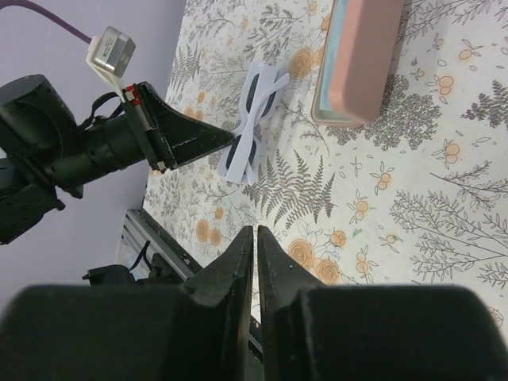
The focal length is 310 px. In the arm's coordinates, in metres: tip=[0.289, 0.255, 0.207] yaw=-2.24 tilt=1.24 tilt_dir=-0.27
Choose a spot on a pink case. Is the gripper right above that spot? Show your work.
Pink case: at (371, 20)
Spot straight below the gripper: (417, 241)
Gap right in the image ~ 0.013 m (measured parallel to the ground, though from here the point appears left of the landing spot)
Gap up in the image ~ 0.174 m
Image right, in the arm's axes = (cos(yaw), sin(yaw)) = (cos(-2.24), sin(-2.24)) = (-0.620, -0.784)
Image up, in the arm's axes = (-sin(yaw), cos(yaw)) = (0.784, -0.620)
Move = gap right * image right + gap up * image up = 0.013 * (-0.620, -0.784) + 0.174 * (0.784, -0.620) = (0.128, -0.118) m
Goal = tip + move = (0.289, 0.255) + (0.128, -0.118) = (0.417, 0.137) m
Distance to move = sqrt(0.128**2 + (-0.118)**2) = 0.174 m
Lined up (within 0.02 m)? 0.174 >= 0.02, so no
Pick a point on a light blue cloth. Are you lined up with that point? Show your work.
Light blue cloth: at (334, 25)
Spot straight below the gripper: (417, 241)
Gap right in the image ~ -0.049 m
Gap up in the image ~ 0.231 m
Image right, in the arm's axes = (cos(yaw), sin(yaw)) = (cos(-2.24), sin(-2.24)) = (-0.620, -0.784)
Image up, in the arm's axes = (-sin(yaw), cos(yaw)) = (0.784, -0.620)
Move = gap right * image right + gap up * image up = -0.049 * (-0.620, -0.784) + 0.231 * (0.784, -0.620) = (0.211, -0.105) m
Goal = tip + move = (0.289, 0.255) + (0.211, -0.105) = (0.500, 0.150) m
Distance to move = sqrt(0.211**2 + (-0.105)**2) = 0.236 m
Lined up (within 0.02 m)? 0.236 >= 0.02, so no
